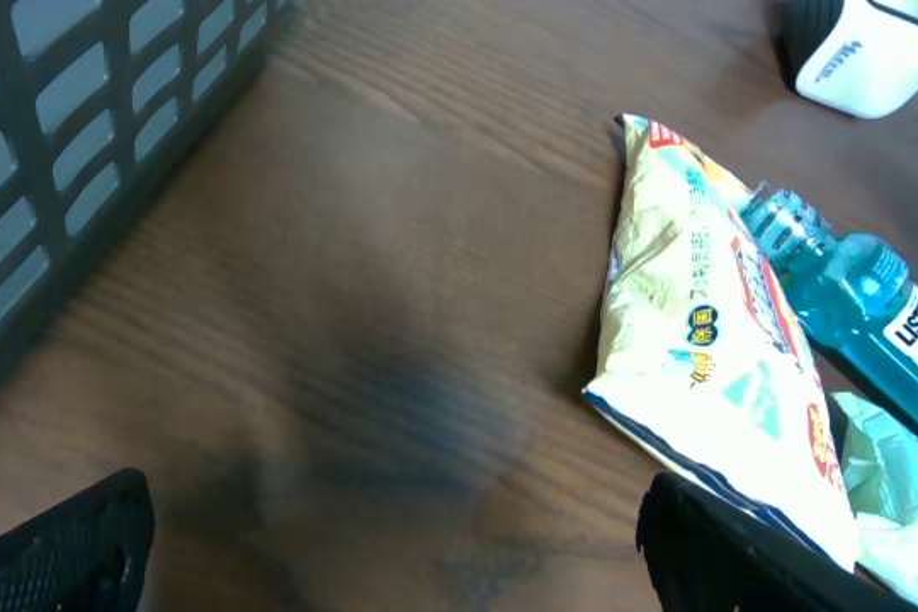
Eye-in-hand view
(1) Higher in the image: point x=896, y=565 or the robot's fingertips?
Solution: The robot's fingertips are higher in the image.
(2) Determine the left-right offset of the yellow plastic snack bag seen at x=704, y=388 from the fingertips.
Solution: Roughly 115 millimetres right for the yellow plastic snack bag.
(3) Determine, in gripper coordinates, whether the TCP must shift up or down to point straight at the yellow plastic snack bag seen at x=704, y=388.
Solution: In gripper coordinates, pointing straight at the yellow plastic snack bag seen at x=704, y=388 requires the gripper to move down.
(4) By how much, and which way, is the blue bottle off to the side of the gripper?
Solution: Something like 226 millimetres right.
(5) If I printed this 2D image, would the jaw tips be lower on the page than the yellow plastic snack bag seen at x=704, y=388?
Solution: Yes.
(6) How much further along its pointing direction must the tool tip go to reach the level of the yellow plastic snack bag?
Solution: Around 97 millimetres forward.
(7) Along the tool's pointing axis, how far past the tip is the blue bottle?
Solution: Something like 166 millimetres.
